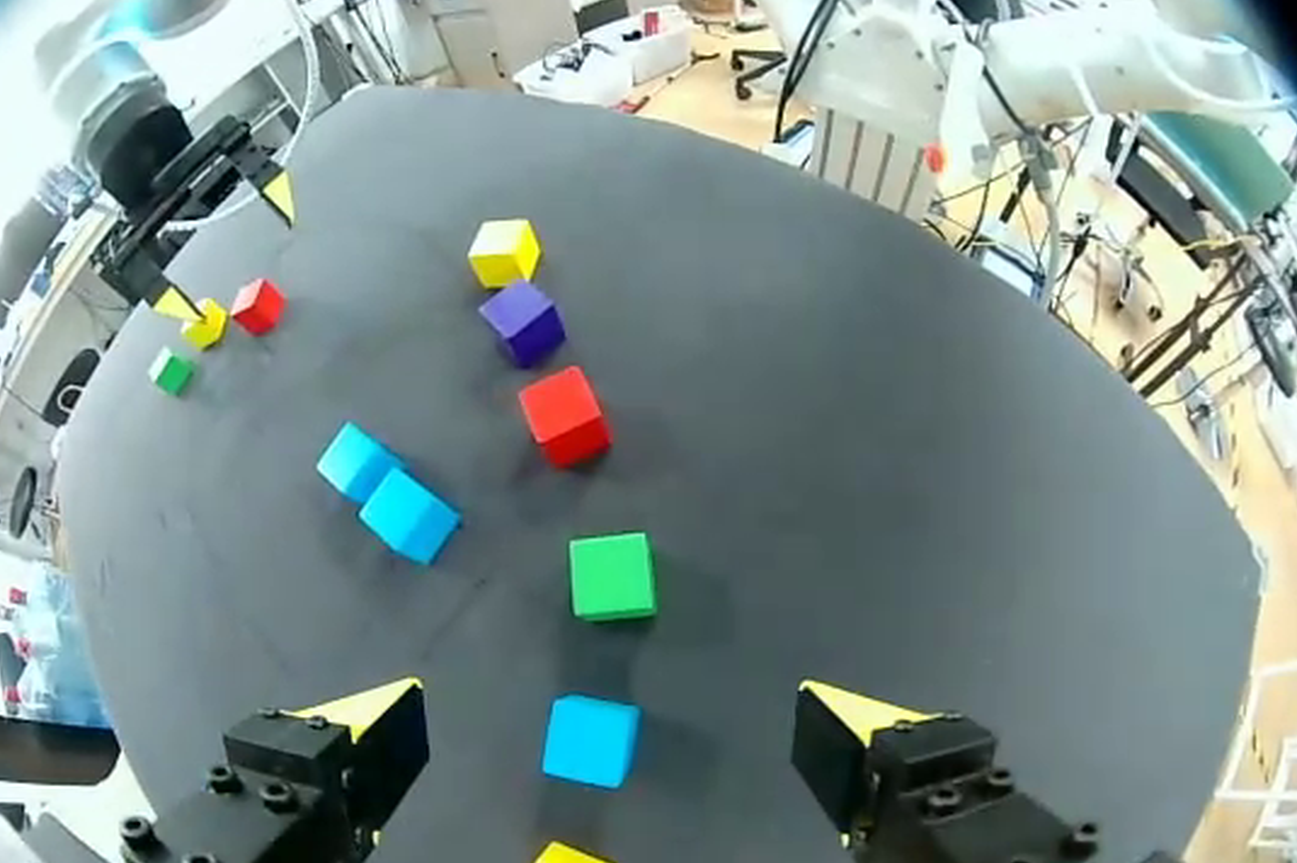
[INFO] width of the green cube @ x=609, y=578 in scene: 32 millimetres
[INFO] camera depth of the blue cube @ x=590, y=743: 175 millimetres
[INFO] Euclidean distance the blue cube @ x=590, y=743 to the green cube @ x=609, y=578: 64 millimetres
